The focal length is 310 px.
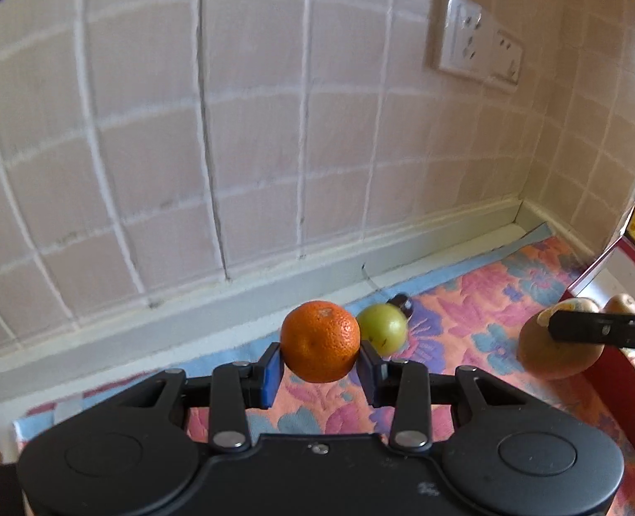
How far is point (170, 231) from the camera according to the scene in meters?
0.221

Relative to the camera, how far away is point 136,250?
21.3 cm

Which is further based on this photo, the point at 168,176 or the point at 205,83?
the point at 168,176

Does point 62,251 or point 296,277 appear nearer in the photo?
point 62,251

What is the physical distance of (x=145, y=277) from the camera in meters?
0.231

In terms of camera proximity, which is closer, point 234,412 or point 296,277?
point 234,412

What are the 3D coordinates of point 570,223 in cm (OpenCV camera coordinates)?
(43.7, -6.6, 40.6)

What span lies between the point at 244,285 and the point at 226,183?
97 mm

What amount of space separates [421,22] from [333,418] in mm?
344

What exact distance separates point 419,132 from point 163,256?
267 mm

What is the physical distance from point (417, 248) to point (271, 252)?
19.1cm

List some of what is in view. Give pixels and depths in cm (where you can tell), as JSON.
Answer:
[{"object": "green fruit", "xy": [387, 327], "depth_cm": 24.4}, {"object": "dark cherry", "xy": [404, 302]}, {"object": "small orange mandarin", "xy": [320, 340], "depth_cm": 13.4}, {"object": "tiled wall", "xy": [235, 150], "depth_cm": 21.2}, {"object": "floral cloth", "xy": [464, 312], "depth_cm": 30.6}]

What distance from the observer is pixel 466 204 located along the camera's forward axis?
1.339 feet

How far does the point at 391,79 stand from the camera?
0.234 m

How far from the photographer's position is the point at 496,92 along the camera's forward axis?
30.1cm

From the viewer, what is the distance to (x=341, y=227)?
31.4 cm

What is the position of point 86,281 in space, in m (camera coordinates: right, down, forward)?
(-0.187, 0.016, 0.200)

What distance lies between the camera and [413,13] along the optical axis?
0.199 m
